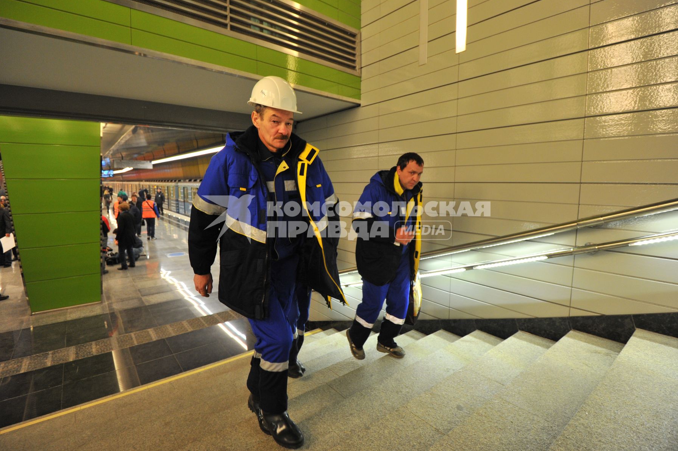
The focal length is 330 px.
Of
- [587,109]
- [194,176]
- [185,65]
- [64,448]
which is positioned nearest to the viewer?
[64,448]

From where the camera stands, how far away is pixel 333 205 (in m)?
2.14

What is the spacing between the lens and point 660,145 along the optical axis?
2.26 m

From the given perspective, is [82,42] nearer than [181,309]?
Yes

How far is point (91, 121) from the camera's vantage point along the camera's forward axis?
4581 millimetres

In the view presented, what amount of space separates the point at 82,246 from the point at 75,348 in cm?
215

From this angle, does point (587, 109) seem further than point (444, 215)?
No

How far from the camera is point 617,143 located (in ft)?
7.99

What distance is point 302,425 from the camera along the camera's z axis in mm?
1911

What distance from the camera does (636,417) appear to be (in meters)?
1.50

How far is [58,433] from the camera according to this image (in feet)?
7.49

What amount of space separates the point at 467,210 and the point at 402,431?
2343 mm

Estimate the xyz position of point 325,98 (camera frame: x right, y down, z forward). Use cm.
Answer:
(-18, -173, 450)

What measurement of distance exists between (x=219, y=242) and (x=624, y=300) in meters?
2.92

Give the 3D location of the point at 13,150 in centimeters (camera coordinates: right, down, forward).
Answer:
(-484, -113, 502)

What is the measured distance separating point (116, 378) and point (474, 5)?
540cm

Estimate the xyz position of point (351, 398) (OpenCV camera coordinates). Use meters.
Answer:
(0.08, 1.11, 2.15)

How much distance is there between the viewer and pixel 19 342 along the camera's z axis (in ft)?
14.8

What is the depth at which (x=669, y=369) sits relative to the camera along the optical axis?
1872 millimetres

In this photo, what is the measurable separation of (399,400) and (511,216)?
1968mm

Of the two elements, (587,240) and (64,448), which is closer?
(64,448)

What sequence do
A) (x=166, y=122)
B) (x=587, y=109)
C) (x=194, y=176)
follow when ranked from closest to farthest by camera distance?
(x=587, y=109)
(x=166, y=122)
(x=194, y=176)

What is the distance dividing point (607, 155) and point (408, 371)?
225cm
